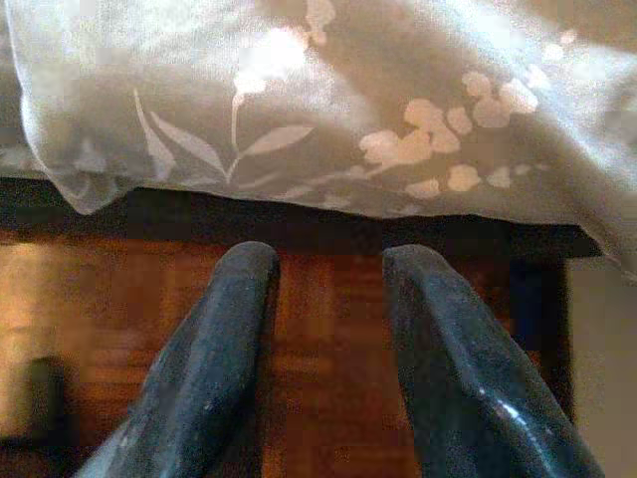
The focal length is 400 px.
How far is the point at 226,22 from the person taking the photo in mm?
154

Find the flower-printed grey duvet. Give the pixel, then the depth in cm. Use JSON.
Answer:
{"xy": [329, 111], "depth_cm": 16.3}

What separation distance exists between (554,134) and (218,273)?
142 mm

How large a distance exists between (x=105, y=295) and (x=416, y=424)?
2.303 ft

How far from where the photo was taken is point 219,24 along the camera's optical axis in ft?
0.504

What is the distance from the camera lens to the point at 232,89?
0.530 feet

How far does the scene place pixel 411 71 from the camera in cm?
15.5

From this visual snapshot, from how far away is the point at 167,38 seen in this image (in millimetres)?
154

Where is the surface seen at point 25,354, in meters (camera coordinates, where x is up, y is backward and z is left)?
(-0.199, -0.648, 0.478)

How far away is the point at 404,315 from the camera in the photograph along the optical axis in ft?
0.282

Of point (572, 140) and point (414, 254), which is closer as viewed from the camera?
point (414, 254)

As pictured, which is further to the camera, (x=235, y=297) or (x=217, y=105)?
(x=217, y=105)

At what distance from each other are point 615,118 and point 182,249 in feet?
2.113

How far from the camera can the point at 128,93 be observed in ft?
0.531

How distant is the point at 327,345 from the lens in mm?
674

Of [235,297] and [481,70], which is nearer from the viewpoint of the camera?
[235,297]

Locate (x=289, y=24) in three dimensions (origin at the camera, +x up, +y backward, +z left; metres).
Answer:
(0.081, -0.154, 0.011)

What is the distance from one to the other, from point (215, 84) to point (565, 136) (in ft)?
0.457
